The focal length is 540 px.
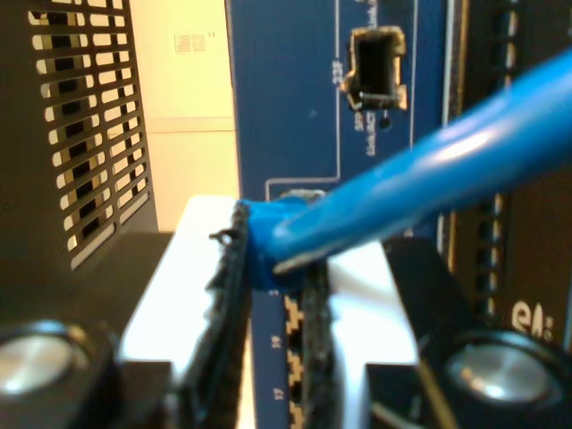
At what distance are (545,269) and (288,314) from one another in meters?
0.057

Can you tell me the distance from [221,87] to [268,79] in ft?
8.052

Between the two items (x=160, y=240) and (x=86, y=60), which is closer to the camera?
(x=160, y=240)

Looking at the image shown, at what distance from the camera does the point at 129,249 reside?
87 millimetres

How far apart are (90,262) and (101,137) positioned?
0.318 ft

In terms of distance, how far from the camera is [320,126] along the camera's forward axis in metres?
0.115

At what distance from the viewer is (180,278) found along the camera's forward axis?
0.079m

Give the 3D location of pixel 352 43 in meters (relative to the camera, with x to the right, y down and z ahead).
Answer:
(0.012, -0.034, 0.110)

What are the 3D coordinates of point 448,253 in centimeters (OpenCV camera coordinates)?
(3.2, 0.8, 11.3)

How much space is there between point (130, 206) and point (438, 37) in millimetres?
405

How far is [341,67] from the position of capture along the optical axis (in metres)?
0.111

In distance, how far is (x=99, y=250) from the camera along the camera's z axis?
409 millimetres

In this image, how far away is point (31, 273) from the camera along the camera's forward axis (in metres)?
0.319

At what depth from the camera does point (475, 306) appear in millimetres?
114

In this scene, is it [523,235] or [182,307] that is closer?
[182,307]

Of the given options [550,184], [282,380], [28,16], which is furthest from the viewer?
[28,16]

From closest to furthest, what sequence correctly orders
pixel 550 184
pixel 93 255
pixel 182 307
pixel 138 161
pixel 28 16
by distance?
pixel 182 307 → pixel 550 184 → pixel 28 16 → pixel 93 255 → pixel 138 161

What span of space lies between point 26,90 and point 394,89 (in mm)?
270

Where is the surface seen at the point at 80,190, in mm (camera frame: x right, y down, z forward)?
(-147, -15, 380)

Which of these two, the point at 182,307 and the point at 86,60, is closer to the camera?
the point at 182,307

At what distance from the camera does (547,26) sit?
0.098 meters

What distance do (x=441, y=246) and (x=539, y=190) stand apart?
0.074 ft

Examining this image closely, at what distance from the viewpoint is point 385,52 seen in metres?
0.110
